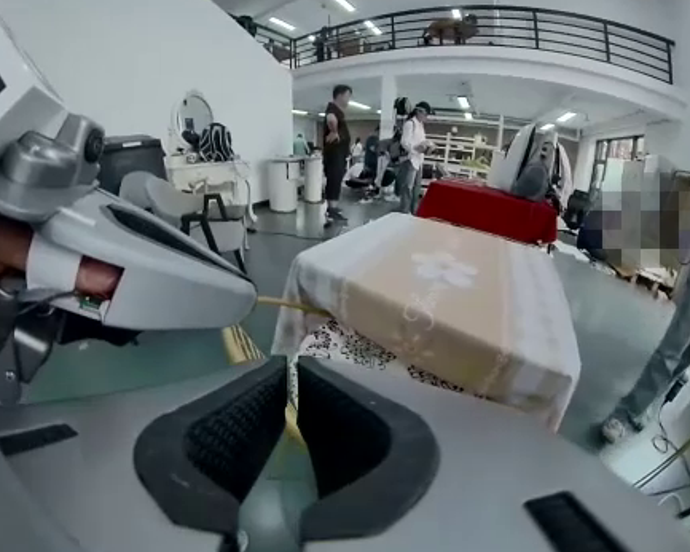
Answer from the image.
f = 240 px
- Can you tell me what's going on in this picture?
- A robot's gripper and another robot arm are near a table with a beige and white floral cloth, in a large indoor space with people standing in the background and a railed balcony above.
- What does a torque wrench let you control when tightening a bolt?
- How much twisting force is applied
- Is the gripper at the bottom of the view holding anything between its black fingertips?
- Nothing that can be seen
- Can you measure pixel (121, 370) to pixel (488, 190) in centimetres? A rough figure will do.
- The distance from pixel (121, 370) to pixel (488, 190) is 210 centimetres.
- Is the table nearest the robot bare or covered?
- It is covered with a cloth that hangs down over its sides.
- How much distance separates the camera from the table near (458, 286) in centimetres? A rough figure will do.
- The picture puts the table near (458, 286) at a depth of 53 centimetres.
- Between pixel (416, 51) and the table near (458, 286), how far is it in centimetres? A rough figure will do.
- A straight line from the table near (458, 286) to pixel (416, 51) would be 462 centimetres long.
